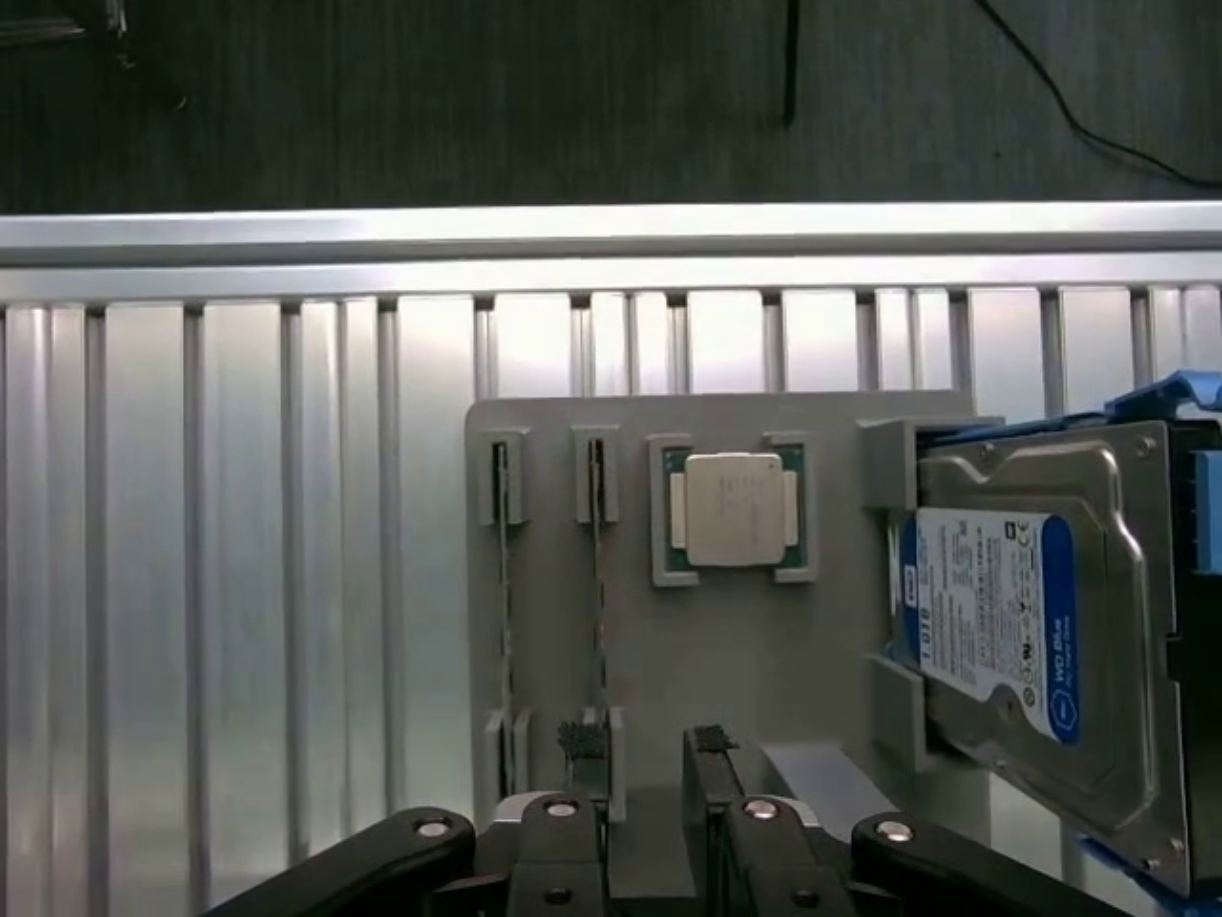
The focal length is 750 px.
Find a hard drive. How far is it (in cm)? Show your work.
Position in the image: (1058, 606)
Endpoints: (1057, 425), (1057, 812)
Apparent size = 812 - 425 = 387 px
True size ≈ 10.1 cm
Distance = focal length * true size / apparent size = 750 * 10.1 / 387 = 19.6 cm
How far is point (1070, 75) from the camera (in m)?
1.23
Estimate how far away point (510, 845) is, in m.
0.10
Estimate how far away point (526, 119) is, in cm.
117.3
